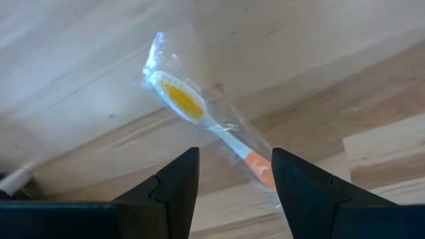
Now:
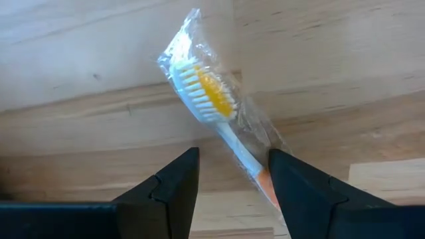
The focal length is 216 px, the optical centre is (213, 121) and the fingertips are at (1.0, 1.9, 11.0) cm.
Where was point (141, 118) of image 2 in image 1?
[154, 140]
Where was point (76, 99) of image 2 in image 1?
[101, 136]
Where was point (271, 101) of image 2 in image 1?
[253, 102]
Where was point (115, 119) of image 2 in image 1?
[135, 145]
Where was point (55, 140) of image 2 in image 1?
[95, 171]
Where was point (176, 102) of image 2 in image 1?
[178, 121]
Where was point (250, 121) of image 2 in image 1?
[241, 123]
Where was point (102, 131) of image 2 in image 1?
[127, 157]
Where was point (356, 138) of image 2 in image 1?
[339, 114]
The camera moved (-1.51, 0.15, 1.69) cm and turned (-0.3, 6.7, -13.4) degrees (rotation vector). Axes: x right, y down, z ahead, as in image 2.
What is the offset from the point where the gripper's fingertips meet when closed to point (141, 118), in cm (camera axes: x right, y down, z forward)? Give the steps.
Same point in image 1: (154, 140)
Lens distortion: small
Without the rotation = (154, 140) rotated by (0.3, -6.7, 13.4) degrees = (123, 122)
Shift in x = 123 − 141 = -18 px
Pixels from centre = 123 − 213 = -90 px
Depth = (focal length × move right − pixels from centre × move ahead) ÷ shift = (216 × (-1.51) − (-90) × 1.69) ÷ (-18) = (-326.16 − (-152.1)) ÷ (-18) = -174.06 ÷ (-18) = 9.7 cm
Right of the camera = (x − centre x) × depth ÷ focal length = (141 − 213) × 9.7 ÷ 216 = -3.2 cm
Down from the camera = (y − centre y) × depth ÷ focal length = (118 − 121) × 9.7 ÷ 216 = -0.1 cm
From the fingertips = (right, down, depth) − fingertips = (-3.2, -0.1, 9.7) − (1.0, 1.9, 11.0) = (-4.2, -2.0, -1.3) cm
If I closed now, would that point be between the fingertips? no
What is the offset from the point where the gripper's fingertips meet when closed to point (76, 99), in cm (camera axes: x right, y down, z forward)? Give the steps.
Same point in image 1: (101, 136)
Lens distortion: small
Without the rotation = (101, 136) rotated by (0.3, -6.7, 13.4) degrees = (67, 105)
Shift in x = 67 − 76 = -9 px, too small to triangulate
Depth ≈ 9.5 cm
Right of the camera = (x − centre x) × depth ÷ focal length = (76 − 213) × 9.5 ÷ 216 = -6.0 cm
Down from the camera = (y − centre y) × depth ÷ focal length = (99 − 121) × 9.5 ÷ 216 = -1.0 cm
From the fingertips = (right, down, depth) − fingertips = (-6.0, -1.0, 9.5) − (1.0, 1.9, 11.0) = (-7.0, -2.9, -1.5) cm
If I closed now, would that point be between the fingertips? no
